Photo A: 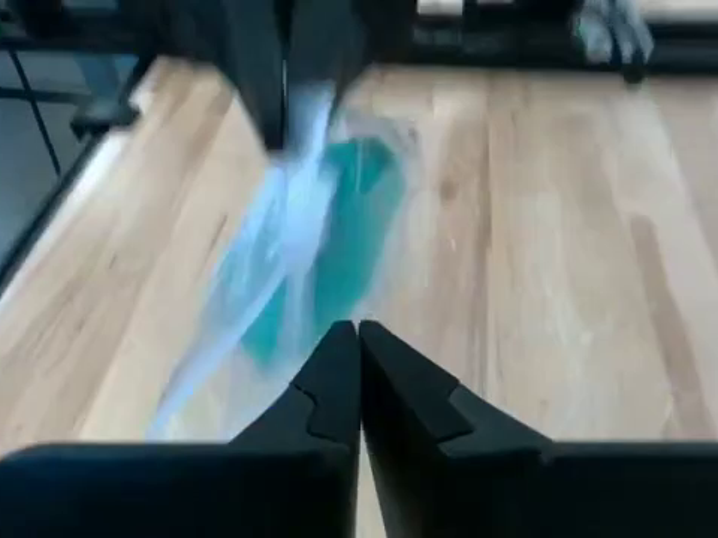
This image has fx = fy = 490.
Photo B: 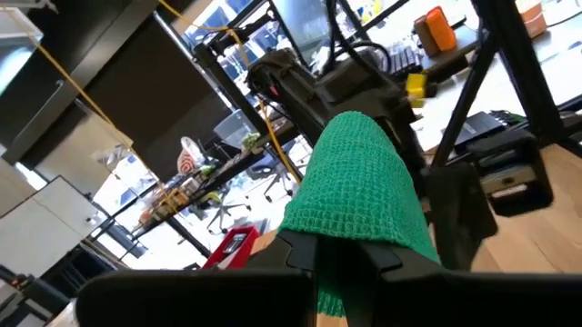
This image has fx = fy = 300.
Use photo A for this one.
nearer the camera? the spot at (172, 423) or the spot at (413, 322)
The spot at (172, 423)
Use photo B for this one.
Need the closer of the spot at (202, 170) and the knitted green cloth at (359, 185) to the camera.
The knitted green cloth at (359, 185)
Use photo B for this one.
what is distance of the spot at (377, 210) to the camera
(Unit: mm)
~86 mm
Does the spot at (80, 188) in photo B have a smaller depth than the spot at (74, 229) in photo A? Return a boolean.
False
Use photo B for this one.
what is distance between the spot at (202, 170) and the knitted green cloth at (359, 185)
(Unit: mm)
~2684 mm
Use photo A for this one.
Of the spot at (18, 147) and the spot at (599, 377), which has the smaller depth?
The spot at (599, 377)
